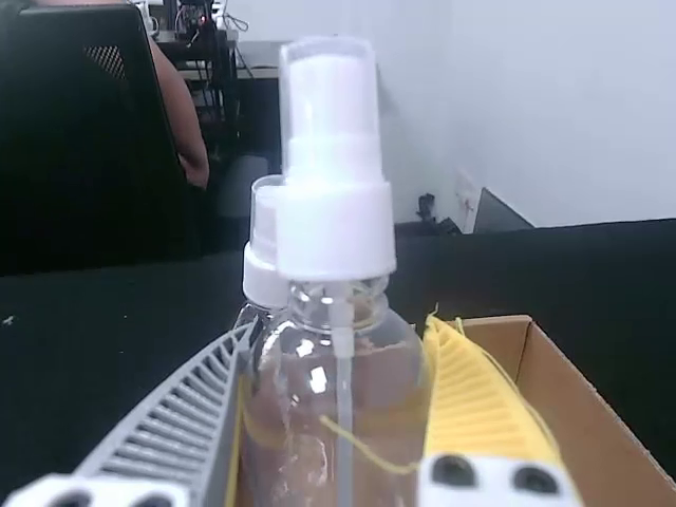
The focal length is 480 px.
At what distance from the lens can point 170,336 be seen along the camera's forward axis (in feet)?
1.07

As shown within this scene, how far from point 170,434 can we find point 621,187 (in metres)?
0.93

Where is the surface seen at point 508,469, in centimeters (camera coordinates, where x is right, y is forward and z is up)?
(2.8, 7.5, -3.4)

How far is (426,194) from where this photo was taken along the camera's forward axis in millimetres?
1634

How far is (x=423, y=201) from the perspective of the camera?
5.398 ft

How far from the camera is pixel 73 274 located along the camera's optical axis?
38.9cm

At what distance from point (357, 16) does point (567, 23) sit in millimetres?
697

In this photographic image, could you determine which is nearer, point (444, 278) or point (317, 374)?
point (317, 374)

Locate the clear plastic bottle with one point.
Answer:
(318, 424)

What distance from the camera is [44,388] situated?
0.931ft

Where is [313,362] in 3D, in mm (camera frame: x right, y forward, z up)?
(-3, 101, -24)

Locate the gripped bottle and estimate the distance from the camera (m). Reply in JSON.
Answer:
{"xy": [333, 364], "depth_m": 0.100}

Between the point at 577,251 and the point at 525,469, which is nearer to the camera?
the point at 525,469

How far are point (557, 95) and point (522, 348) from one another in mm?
887

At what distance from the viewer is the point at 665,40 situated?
71.1 cm

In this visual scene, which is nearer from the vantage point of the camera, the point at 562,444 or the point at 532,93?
the point at 562,444

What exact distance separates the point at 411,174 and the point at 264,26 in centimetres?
65.7

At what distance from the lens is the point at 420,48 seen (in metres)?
1.42

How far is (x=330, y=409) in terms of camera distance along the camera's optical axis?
0.10 metres
